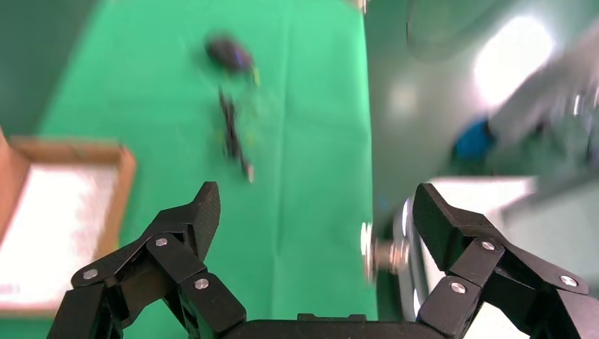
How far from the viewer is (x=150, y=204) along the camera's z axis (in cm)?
46.4

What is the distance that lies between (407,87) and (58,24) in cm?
68.3

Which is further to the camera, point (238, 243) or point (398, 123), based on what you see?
point (398, 123)

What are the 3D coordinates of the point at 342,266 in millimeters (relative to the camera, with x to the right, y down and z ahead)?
(60, 135, 442)

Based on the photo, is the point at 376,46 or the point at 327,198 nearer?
the point at 327,198

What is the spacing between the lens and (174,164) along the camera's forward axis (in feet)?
1.606

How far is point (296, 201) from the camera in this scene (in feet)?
1.562

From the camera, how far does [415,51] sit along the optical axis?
2.073 feet

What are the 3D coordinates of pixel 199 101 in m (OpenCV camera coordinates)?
(-0.176, -0.126, 0.535)

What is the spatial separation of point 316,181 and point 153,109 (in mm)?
306

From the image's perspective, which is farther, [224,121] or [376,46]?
[376,46]

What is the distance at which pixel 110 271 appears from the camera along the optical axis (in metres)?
0.095

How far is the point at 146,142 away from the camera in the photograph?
1.645 feet

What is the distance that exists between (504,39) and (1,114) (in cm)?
97.6

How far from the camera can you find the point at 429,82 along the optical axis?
601 millimetres

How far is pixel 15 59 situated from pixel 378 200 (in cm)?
68.9

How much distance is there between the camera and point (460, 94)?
594 mm

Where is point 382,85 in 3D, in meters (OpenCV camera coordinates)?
(0.158, -0.168, 0.588)

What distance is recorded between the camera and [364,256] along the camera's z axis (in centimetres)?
45.0

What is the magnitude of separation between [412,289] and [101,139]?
1.759 ft
